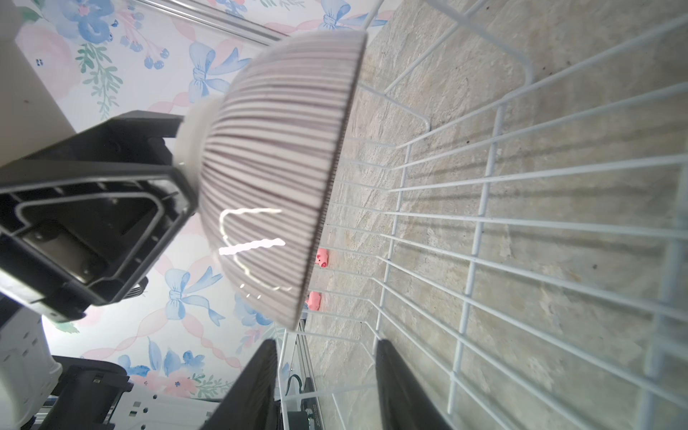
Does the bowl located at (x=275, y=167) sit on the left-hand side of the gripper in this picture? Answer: Yes
